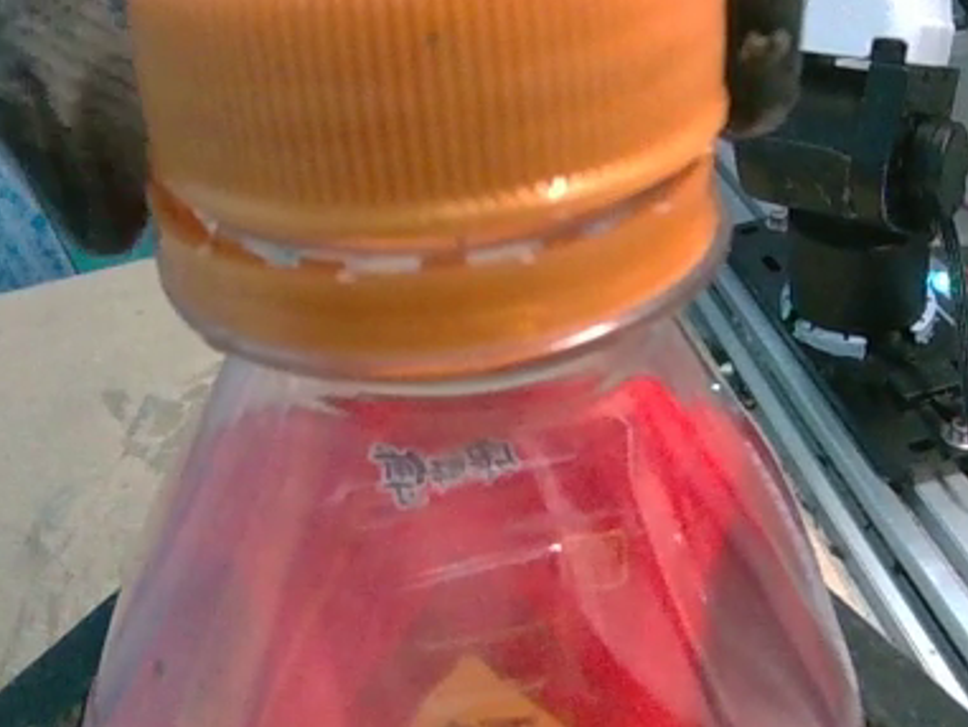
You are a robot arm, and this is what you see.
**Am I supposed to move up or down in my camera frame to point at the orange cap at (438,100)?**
Up

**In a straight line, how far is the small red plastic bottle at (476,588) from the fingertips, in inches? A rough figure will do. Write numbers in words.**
Two inches

